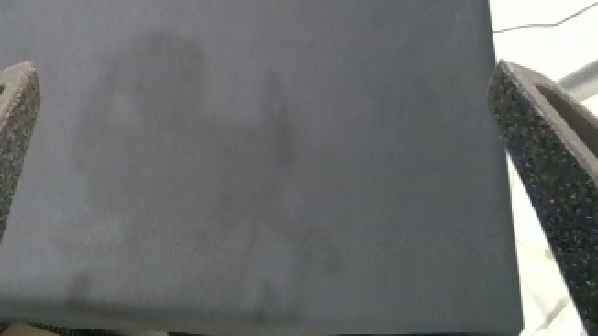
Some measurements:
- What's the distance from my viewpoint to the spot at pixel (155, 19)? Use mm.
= 369
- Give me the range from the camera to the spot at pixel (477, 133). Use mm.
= 426
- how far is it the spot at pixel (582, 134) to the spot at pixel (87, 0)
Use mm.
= 324
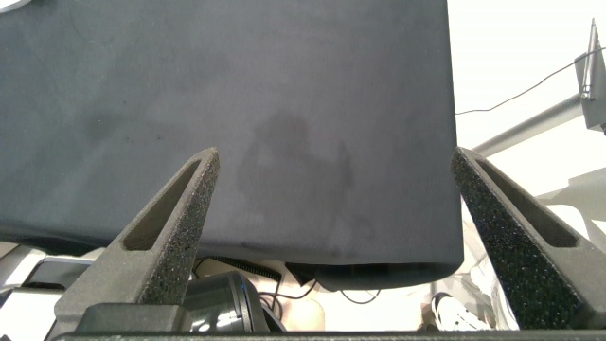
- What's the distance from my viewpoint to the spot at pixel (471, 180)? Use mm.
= 110
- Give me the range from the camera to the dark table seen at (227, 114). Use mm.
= 367
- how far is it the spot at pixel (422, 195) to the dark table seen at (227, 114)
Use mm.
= 260
